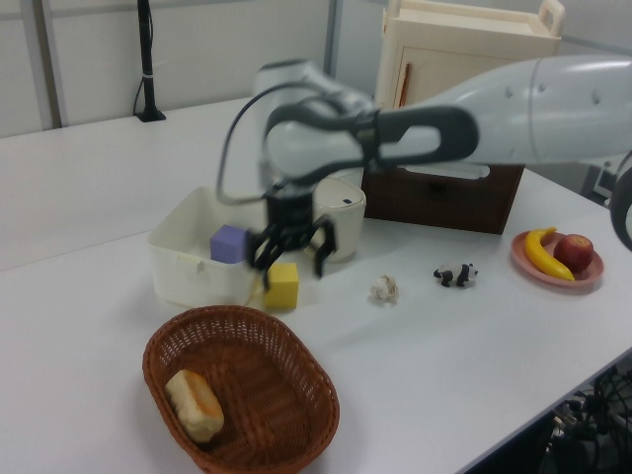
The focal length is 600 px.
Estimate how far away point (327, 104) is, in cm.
72.0
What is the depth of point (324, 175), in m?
0.701
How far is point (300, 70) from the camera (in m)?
0.775
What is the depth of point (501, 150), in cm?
62.8
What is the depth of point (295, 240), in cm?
91.5
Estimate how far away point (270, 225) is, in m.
0.888
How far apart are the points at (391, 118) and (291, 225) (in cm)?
28.3
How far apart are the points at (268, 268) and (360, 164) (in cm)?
29.9
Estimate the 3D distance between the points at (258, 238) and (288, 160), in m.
0.214
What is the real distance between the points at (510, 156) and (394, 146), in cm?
12.1
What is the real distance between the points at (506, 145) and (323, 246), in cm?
40.0
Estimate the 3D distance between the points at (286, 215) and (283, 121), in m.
0.201
